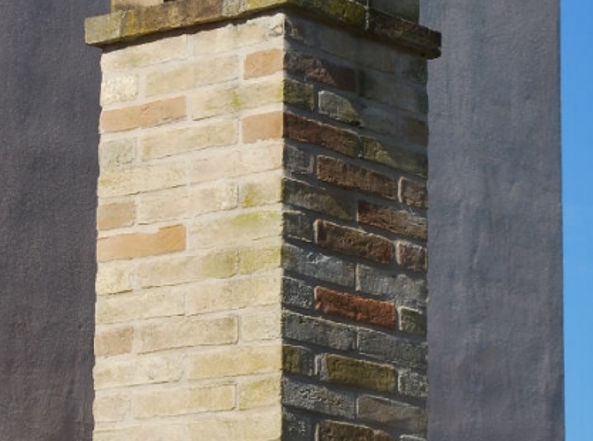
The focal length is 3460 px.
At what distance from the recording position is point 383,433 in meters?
10.3

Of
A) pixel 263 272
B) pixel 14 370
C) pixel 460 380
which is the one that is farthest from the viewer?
pixel 460 380

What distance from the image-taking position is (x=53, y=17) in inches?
560

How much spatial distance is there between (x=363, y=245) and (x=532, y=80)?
789cm

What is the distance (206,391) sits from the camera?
399 inches

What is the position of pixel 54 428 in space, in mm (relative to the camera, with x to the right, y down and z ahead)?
(-962, 829, 13746)

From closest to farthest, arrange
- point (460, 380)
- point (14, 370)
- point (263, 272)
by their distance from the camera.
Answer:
point (263, 272) → point (14, 370) → point (460, 380)

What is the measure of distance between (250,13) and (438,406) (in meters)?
6.59

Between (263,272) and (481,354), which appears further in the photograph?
(481,354)

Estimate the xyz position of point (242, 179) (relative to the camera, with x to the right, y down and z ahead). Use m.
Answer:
(-0.16, -0.12, 10.24)

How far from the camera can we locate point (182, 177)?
34.6 feet

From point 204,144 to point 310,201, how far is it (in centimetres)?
46

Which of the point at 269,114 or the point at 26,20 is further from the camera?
the point at 26,20

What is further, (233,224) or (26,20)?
(26,20)

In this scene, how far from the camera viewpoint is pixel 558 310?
706 inches

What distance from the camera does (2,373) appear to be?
532 inches

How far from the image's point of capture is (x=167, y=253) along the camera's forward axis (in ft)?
34.5

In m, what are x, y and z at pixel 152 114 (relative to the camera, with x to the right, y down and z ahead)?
(-0.45, -0.33, 10.79)

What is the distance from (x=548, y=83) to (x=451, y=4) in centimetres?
93

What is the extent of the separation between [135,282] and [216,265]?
0.45m

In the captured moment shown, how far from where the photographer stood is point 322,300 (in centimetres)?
1013

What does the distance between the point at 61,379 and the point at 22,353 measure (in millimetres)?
277

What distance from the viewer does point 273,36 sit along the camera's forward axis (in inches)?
408
